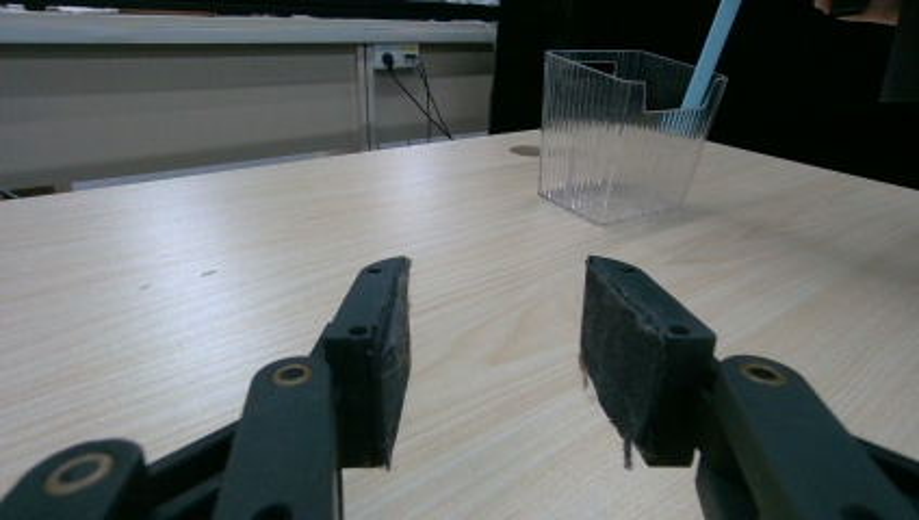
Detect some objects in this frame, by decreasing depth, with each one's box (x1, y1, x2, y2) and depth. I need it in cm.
white power outlet: [375, 43, 418, 69]; 156.5 cm
clear plastic container: [540, 50, 726, 225]; 31.6 cm

